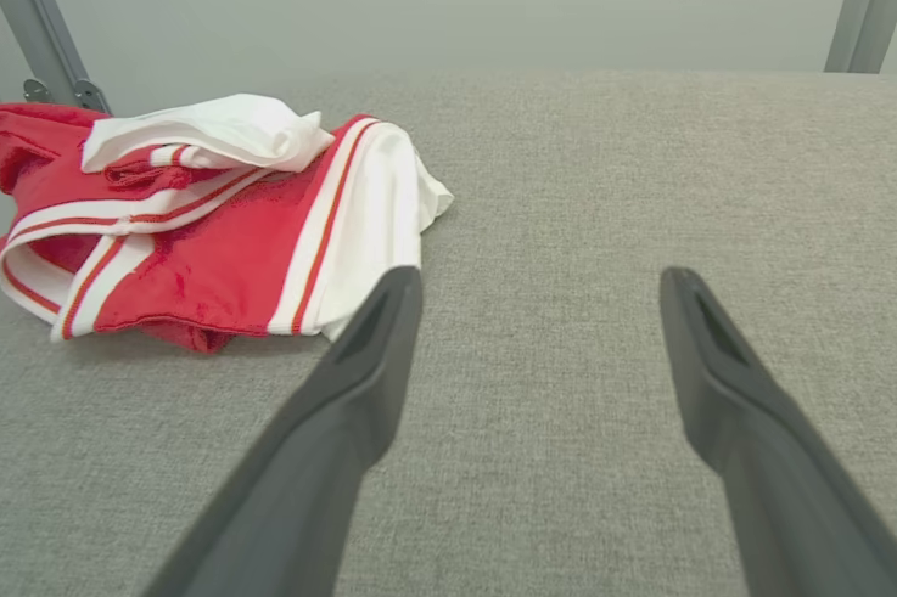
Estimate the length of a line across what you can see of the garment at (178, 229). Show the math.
Real size ~ 16.6 cm
Opposite edges: (14, 223), (419, 238)
Size in pixels = sqrt((419 - 14)**2 + (238 - 223)**2) = 405 px
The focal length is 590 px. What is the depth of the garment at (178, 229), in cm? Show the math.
Distance from the camera = focal length * real size / size in pixels = 590 * 16.6 / 405 = 24.2 cm
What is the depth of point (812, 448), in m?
0.069
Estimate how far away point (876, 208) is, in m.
0.279
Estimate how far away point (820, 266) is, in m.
0.248
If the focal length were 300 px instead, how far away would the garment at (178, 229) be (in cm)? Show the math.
Distance from the camera = focal length * real size / size in pixels = 300 * 16.6 / 405 = 12.3 cm
